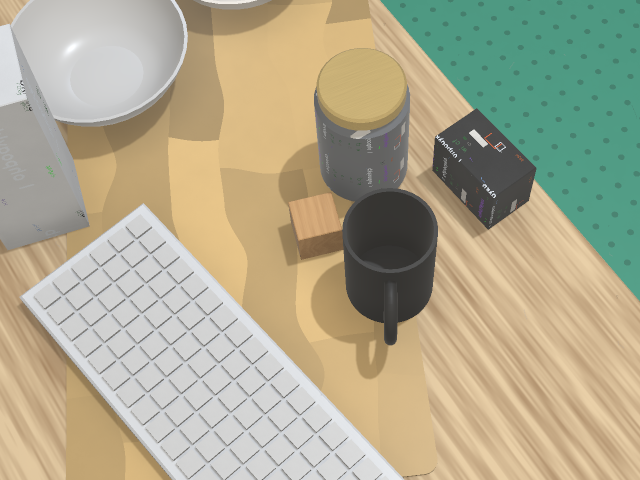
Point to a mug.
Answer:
[389,243]

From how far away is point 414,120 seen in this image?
1.00 metres

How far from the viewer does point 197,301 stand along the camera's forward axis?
35.93 inches

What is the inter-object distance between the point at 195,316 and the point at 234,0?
0.33 meters

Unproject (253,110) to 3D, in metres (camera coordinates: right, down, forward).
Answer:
(-0.060, -0.117, 1.015)

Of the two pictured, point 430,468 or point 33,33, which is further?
point 33,33

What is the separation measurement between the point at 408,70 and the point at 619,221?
77.5 cm

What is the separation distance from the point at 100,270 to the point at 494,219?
33.1 cm

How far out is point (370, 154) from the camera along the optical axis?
89.1cm

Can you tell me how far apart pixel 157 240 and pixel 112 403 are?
0.14 meters

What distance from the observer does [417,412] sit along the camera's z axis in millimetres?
879

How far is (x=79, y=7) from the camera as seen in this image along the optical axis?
3.426ft

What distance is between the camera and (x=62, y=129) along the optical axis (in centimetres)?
101.8

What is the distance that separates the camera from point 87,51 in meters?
1.05

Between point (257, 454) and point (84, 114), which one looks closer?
point (257, 454)

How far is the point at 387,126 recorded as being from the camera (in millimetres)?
870

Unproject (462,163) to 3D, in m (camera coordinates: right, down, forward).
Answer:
(0.116, -0.062, 0.916)

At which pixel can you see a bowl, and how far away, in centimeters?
(101, 55), 104.6 centimeters
